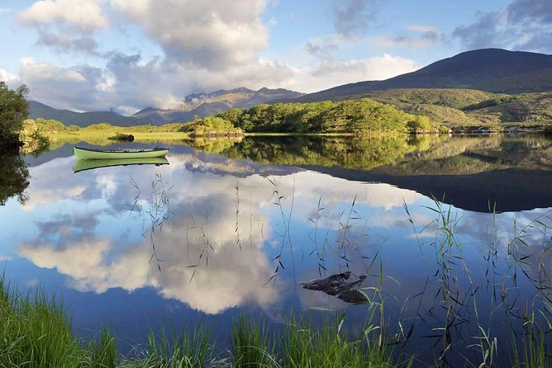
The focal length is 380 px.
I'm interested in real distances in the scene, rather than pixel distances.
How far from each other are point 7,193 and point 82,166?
15100mm

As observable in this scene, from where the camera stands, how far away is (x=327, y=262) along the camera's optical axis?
403 inches

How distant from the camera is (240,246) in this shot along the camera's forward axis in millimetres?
11531

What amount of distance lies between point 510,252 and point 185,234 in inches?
380

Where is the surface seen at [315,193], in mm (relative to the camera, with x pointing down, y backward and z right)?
(504, -20359, 2080)

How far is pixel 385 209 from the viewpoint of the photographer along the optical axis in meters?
16.3

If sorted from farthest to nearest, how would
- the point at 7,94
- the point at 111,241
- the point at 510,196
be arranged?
1. the point at 7,94
2. the point at 510,196
3. the point at 111,241

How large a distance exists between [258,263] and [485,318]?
5.30m

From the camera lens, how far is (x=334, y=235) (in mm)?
12523

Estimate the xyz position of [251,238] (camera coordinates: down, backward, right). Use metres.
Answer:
(1.74, -12.33, -0.78)

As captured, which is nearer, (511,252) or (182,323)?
(182,323)

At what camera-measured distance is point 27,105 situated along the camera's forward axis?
48750 millimetres

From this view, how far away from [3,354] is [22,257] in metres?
7.70

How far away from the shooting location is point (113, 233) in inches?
513

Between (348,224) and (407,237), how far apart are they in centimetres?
240

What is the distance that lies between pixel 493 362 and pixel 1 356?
21.3 ft

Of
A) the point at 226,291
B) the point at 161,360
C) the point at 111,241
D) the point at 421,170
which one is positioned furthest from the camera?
the point at 421,170

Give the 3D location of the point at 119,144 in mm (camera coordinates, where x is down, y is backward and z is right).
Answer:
(-7770, -76062, -30997)

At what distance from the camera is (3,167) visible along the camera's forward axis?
30.0m

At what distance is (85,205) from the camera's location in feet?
59.4

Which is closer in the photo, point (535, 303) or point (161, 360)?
point (161, 360)

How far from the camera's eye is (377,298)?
319 inches

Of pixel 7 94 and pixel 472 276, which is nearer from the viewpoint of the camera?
pixel 472 276
